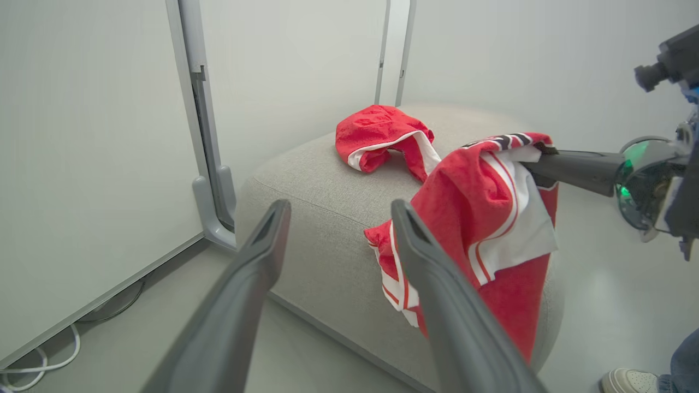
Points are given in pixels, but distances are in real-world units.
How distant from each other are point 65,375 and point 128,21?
0.676 metres

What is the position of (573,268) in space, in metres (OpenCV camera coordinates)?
(0.711, 0.250, 0.818)

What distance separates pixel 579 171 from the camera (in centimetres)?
17.2

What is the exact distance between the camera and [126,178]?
1.731 feet

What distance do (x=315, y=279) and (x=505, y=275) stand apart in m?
0.299

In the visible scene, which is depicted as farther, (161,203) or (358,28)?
(358,28)

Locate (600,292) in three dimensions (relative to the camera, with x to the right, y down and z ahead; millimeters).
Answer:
(731, 300, 737)

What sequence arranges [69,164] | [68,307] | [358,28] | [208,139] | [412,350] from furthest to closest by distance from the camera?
1. [358,28]
2. [208,139]
3. [68,307]
4. [69,164]
5. [412,350]

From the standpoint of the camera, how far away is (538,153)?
0.629ft

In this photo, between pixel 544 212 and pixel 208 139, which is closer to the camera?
pixel 544 212

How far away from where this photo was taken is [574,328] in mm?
631

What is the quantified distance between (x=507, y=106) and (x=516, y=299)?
123.3cm

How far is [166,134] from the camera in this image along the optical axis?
0.576 m

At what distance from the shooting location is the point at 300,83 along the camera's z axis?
3.068ft

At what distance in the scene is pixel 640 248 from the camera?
926 millimetres

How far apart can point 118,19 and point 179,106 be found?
0.185m

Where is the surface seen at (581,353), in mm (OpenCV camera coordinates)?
(529, 374, 573)

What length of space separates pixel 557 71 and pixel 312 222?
1.232m

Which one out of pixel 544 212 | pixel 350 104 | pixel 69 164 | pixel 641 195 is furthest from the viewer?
pixel 350 104

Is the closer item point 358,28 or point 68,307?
point 68,307

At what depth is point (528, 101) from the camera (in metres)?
1.148

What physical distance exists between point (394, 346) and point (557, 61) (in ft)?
4.127

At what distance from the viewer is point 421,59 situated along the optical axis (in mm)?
1334
